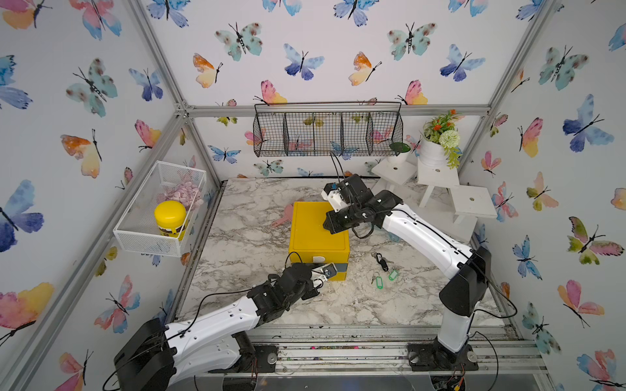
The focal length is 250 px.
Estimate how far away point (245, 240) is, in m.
1.03
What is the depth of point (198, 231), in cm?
110.7
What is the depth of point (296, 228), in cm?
79.6
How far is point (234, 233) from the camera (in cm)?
105.0
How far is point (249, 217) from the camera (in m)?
1.10
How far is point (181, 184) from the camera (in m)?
0.73
